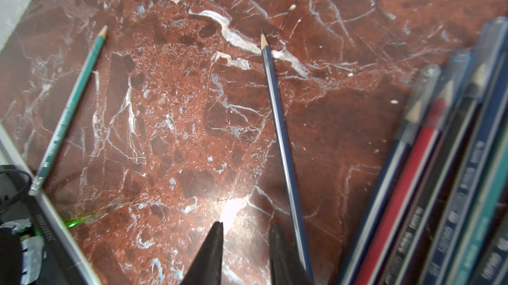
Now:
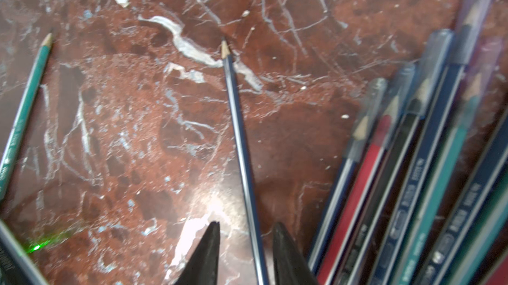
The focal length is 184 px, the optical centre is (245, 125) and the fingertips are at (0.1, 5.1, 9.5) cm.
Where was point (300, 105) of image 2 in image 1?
[347, 90]
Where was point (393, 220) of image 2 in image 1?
[451, 205]
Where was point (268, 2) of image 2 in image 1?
out of view
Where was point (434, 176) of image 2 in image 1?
[496, 158]
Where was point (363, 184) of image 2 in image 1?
[415, 167]
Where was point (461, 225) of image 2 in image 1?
out of view
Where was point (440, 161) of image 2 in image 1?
[502, 144]
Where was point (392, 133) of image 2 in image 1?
[447, 116]
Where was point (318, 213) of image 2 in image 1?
[366, 196]
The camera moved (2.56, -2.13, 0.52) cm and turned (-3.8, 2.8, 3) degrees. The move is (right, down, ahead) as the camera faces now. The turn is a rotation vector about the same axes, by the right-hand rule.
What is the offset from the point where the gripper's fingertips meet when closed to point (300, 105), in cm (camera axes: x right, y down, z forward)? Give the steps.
In image 1: (347, 90)
Lens distortion: small
With the camera's turn undone = (347, 90) rotated by (3.8, -2.8, -3) degrees = (335, 73)
Parallax in x = 335 − 300 = 35 px
Pixels from centre = 335 − 245 = 90 px
Depth = (focal length × move right − pixels from centre × move ahead) / parallax = (184 × 2.56 − 90 × 0.52) / 35 = (471.04 − 46.8) / 35 = 424.24 / 35 = 12.1 cm
Right of the camera = (x − centre x) × depth / focal length = (300 − 245) × 12.1 / 184 = 3.6 cm
Down from the camera = (y − centre y) × depth / focal length = (105 − 125) × 12.1 / 184 = -1.3 cm
Offset = (right, down, depth) − fingertips = (3.6, -1.3, 12.1) − (0.1, 5.1, 9.5) = (3.5, -6.4, 2.6) cm
Would closing now pinch that exact spot? no
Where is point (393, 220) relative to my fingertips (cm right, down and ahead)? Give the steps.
In image 1: (451, 205)
Lens distortion: small
With the camera's turn undone = (451, 205) rotated by (3.8, -2.8, -3) degrees = (431, 178)
Parallax in y = 178 − 220 = -42 px
Pixels from centre = 178 − 125 = 53 px
Depth = (focal length × move down − pixels from centre × move ahead) / parallax = (184 × (-2.13) − 53 × 0.52) / (-42) = (-391.92 − 27.56) / (-42) = -419.48 / (-42) = 10.0 cm
Right of the camera ≈ 8.1 cm
Down from the camera ≈ 4.9 cm
Offset = (right, down, depth) − fingertips = (8.1, 4.9, 10.0) − (0.1, 5.1, 9.5) = (8.0, -0.2, 0.5) cm
Would closing now pinch that exact spot? no
